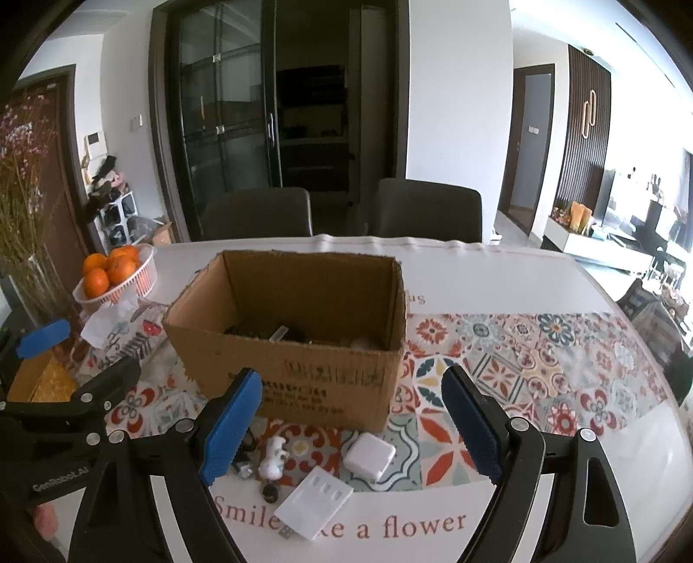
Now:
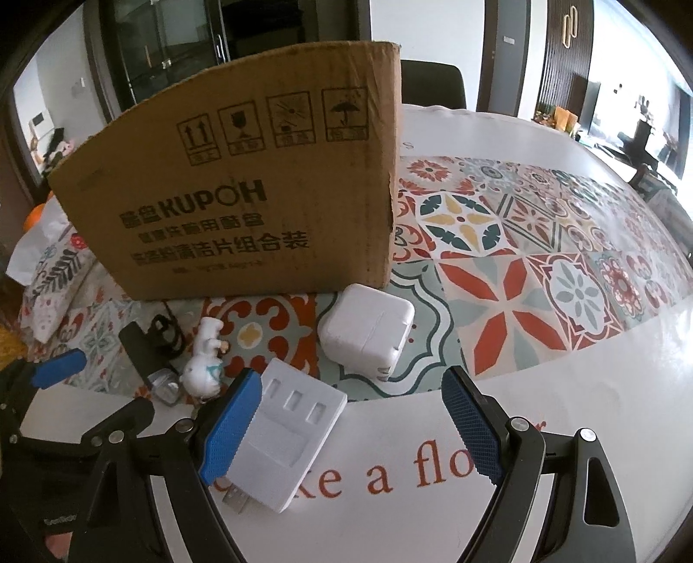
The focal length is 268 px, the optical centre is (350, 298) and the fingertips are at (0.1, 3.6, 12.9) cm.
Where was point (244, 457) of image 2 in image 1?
[295, 512]
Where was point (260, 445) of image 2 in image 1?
[306, 508]
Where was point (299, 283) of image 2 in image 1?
[333, 423]
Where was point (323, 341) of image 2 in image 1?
[344, 459]
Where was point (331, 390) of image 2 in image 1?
[345, 485]
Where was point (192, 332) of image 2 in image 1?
[260, 437]
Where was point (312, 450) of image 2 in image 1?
[331, 512]
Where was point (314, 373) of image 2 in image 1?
[336, 474]
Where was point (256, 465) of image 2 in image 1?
[301, 517]
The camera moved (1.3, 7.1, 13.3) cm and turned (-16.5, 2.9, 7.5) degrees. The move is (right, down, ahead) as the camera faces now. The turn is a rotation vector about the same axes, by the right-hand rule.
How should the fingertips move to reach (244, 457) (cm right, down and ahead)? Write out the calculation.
Match in image 1: (295, 512)
Lens distortion: too large to triangulate
Estimated depth ≈ 11.1 cm
Right of the camera ≈ -5.4 cm
Down from the camera ≈ 8.1 cm
Offset = (right, down, depth) − fingertips = (-5.4, 8.1, 11.1) − (0.1, 3.6, 12.9) = (-5.5, 4.5, -1.8) cm
Would the fingertips close on that exact spot? no
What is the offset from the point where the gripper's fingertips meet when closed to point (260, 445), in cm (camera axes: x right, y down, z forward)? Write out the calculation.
Match in image 1: (306, 508)
Lens distortion: too large to triangulate
Estimated depth ≈ 11.5 cm
Right of the camera ≈ -4.6 cm
Down from the camera ≈ 7.5 cm
Offset = (right, down, depth) − fingertips = (-4.6, 7.5, 11.5) − (0.1, 3.6, 12.9) = (-4.7, 3.9, -1.4) cm
Would the fingertips close on that exact spot? no
